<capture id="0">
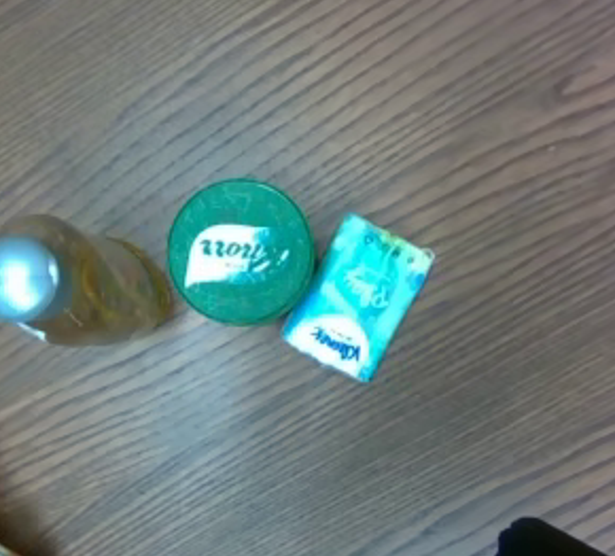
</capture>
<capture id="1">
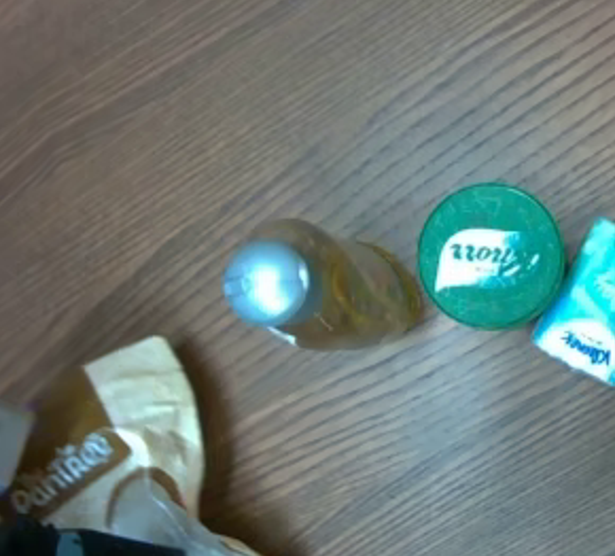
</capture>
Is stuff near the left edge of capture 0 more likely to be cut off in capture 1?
No.

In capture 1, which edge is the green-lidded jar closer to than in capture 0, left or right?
Right.

